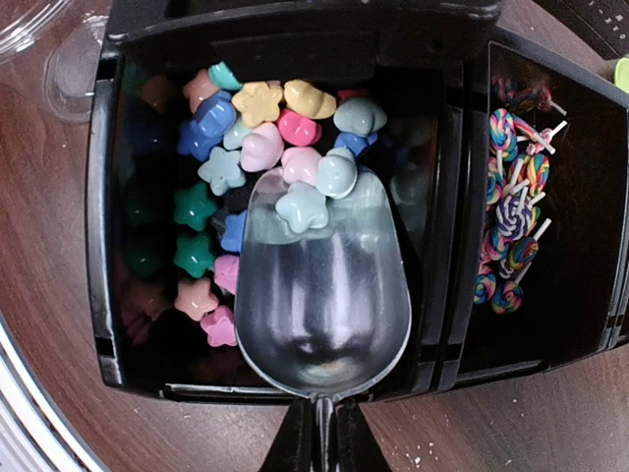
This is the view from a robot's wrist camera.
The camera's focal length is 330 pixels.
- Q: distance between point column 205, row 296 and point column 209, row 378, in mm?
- 39 mm.
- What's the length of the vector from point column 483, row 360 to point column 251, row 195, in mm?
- 154 mm.
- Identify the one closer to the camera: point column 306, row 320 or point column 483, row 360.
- Point column 306, row 320.
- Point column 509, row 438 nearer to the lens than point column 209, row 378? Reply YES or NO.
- NO.
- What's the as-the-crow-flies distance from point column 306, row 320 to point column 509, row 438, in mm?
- 233 mm.
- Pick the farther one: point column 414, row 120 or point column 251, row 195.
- Point column 251, row 195.
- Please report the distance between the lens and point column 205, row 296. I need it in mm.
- 153 mm.
